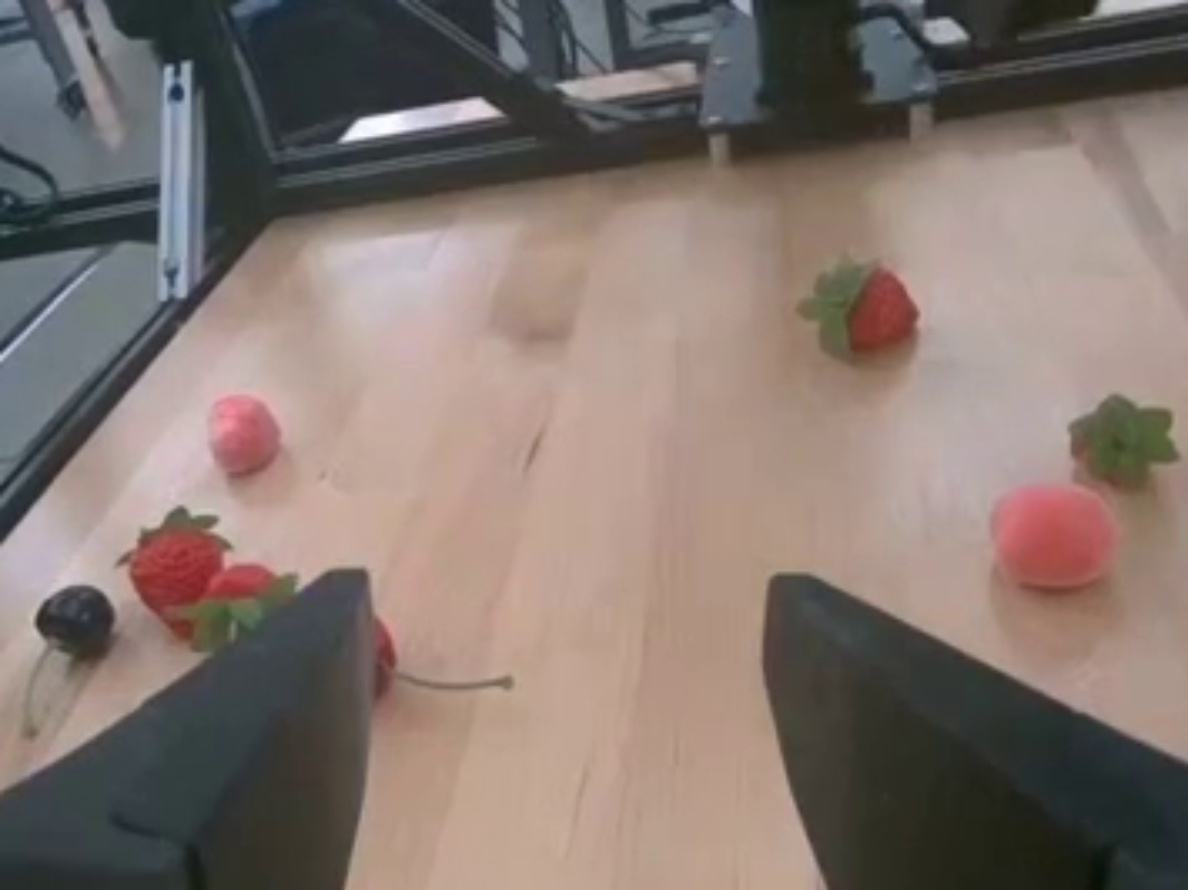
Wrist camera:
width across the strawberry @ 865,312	36 millimeters.
